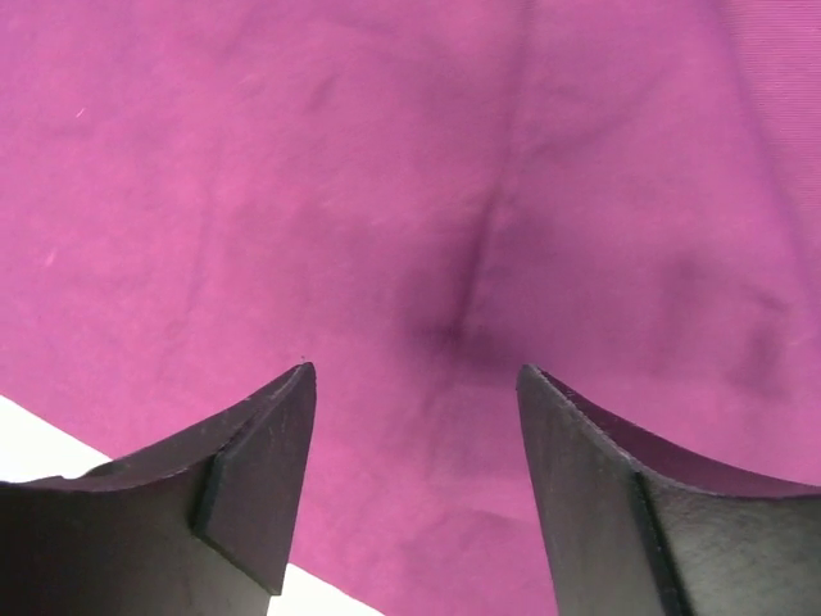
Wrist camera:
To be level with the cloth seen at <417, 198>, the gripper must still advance seven centimetres.
